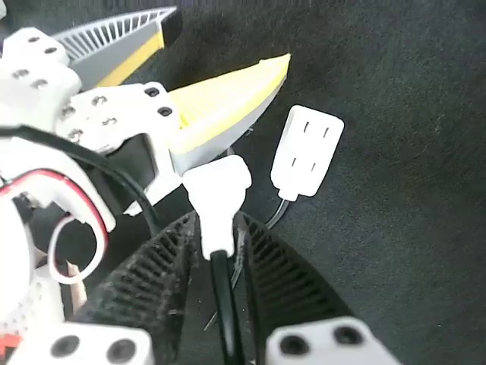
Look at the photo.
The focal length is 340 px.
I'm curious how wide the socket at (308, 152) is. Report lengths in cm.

3.2 cm

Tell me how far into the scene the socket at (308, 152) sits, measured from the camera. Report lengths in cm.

19.9 cm from the camera.

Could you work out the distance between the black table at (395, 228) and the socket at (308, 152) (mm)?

~90 mm

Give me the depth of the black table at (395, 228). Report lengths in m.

Around 0.235 m.

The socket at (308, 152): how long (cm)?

It's about 5.6 cm long.

